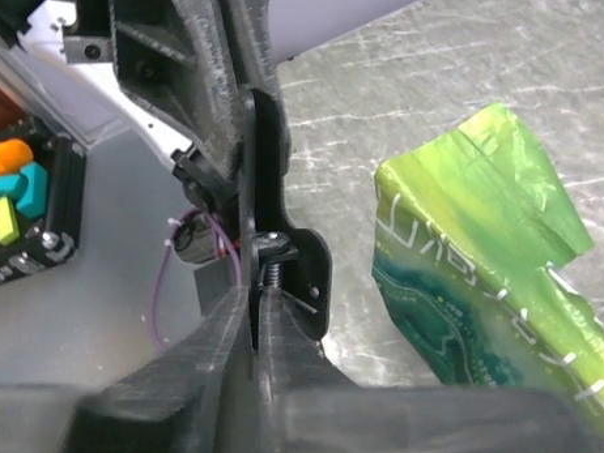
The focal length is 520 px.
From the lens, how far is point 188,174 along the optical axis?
51.4cm

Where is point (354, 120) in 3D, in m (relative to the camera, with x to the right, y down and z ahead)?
(0.068, -0.138, 0.677)

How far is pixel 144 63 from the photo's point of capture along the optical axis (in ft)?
0.612

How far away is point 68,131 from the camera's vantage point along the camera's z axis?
2.594ft

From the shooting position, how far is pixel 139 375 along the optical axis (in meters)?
0.083

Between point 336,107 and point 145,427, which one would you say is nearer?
point 145,427

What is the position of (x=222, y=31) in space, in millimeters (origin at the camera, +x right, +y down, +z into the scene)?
(-23, -57, 149)

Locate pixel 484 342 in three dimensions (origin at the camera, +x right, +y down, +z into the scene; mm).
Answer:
(123, 79, 352)

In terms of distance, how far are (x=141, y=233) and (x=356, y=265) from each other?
0.303 m

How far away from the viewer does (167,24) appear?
0.178 metres

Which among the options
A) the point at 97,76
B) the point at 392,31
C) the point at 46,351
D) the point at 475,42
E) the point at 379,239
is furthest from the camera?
the point at 392,31

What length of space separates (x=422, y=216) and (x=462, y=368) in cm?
12.3

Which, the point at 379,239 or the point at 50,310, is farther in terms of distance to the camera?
the point at 50,310

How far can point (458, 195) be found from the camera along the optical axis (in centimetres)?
35.7

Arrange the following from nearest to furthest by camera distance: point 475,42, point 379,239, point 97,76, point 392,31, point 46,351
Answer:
point 379,239 → point 97,76 → point 46,351 → point 475,42 → point 392,31

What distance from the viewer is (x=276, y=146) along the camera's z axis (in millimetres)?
146

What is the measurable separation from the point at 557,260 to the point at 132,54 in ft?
0.922

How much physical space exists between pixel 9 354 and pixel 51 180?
24.2cm

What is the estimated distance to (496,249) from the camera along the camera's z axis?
0.326 metres

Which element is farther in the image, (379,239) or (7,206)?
(7,206)

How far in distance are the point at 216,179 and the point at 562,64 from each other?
431 millimetres

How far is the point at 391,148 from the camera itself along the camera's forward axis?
635 millimetres

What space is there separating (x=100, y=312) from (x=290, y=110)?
14.73 inches
